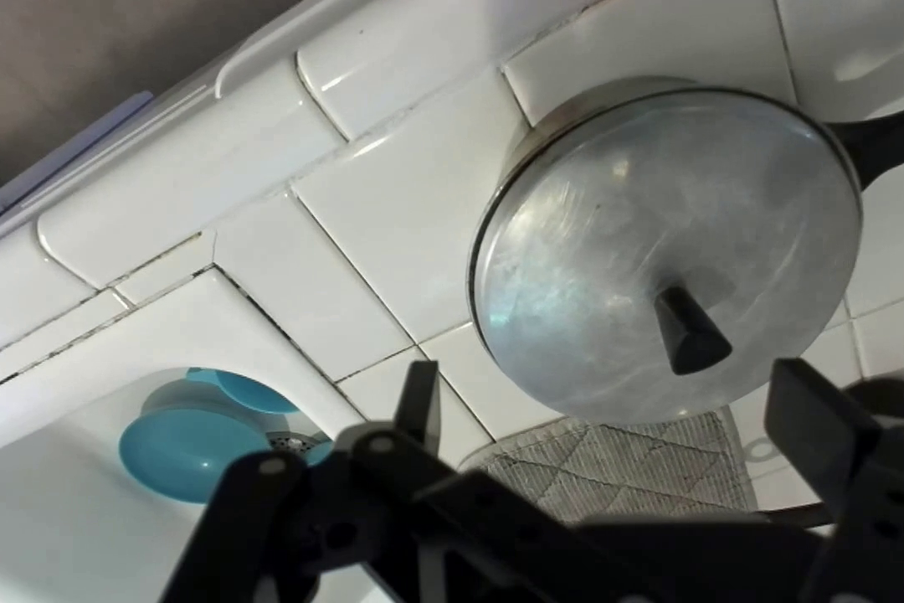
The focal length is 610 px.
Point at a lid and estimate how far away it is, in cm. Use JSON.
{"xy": [668, 239], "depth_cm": 22.9}
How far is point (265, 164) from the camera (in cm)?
27.7
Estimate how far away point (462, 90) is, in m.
0.263
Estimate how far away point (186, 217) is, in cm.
29.0
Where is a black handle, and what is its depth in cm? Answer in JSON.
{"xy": [698, 346], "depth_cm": 21.5}
